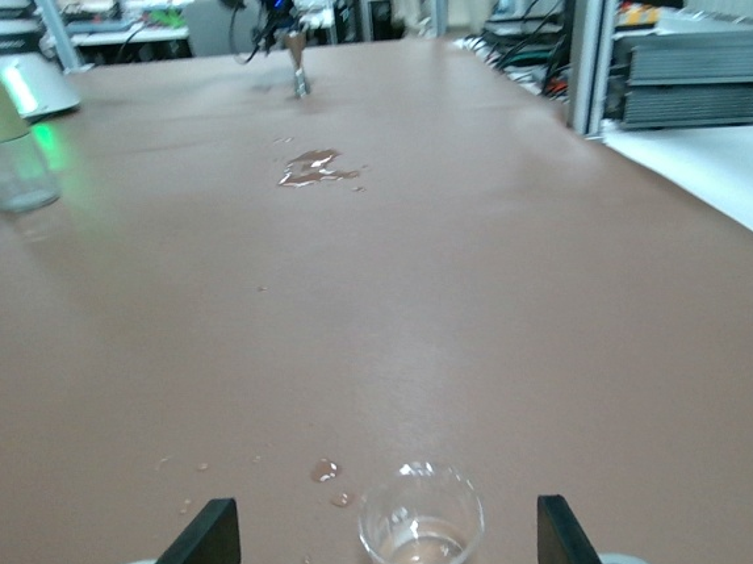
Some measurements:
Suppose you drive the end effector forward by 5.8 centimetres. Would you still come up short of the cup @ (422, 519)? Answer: Yes.
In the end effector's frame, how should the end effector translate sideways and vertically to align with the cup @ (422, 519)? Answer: It's 1.1 centimetres to the right and 5.8 centimetres down.
